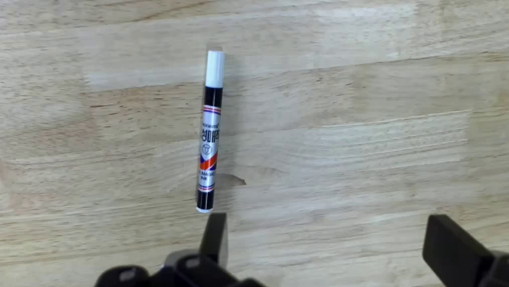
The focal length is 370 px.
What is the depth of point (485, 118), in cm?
35.2
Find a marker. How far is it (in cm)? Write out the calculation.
Pixel: (209, 131)
Opposite edges: (203, 212), (216, 50)
Size in the image = √((216 − 203)² + (212 − 50)²) = 163 px
Real size ≈ 14.6 cm
Depth = focal length × real size / size in the image = 370 × 14.6 / 163 = 33.1 cm
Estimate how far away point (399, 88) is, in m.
0.334
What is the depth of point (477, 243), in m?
0.129
